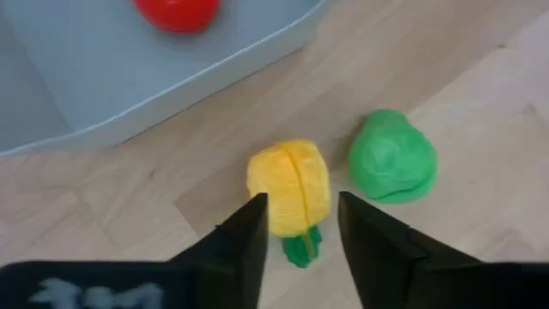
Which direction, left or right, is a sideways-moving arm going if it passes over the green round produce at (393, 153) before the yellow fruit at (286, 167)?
left

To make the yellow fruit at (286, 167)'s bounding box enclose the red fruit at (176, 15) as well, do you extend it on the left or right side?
left

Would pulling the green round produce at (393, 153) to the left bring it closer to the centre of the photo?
yes

